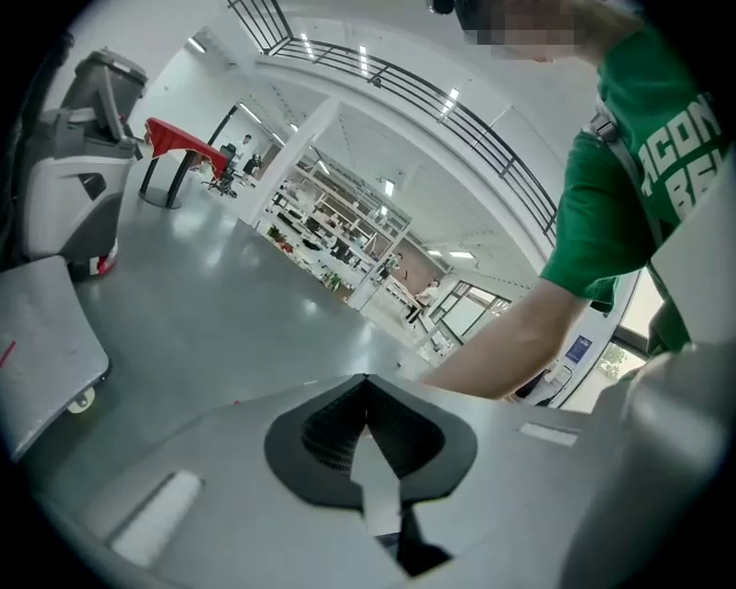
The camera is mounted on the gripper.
What distance is the point at x=277, y=173 from the camera at?
Answer:
In camera coordinates, the point at x=277, y=173 has a depth of 6.7 ft.
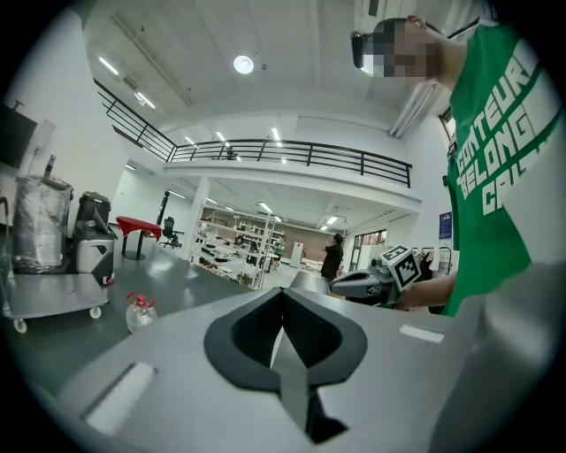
What distance is the point at x=304, y=149 from the camera at?
Answer:
In camera coordinates, the point at x=304, y=149 has a depth of 10.1 ft.
